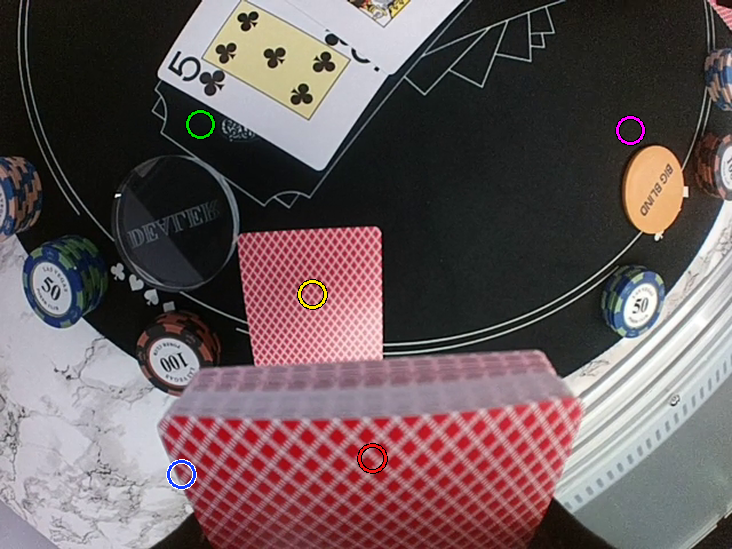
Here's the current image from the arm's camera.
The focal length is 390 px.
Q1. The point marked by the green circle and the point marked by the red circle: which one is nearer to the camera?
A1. point marked by the red circle

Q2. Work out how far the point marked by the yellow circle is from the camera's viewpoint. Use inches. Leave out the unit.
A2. 7

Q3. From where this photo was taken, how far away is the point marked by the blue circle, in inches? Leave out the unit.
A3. 2

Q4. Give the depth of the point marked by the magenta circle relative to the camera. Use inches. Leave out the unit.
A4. 6

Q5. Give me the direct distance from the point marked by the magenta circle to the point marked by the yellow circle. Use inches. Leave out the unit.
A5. 7

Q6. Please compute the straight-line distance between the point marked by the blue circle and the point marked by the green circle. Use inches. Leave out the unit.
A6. 6

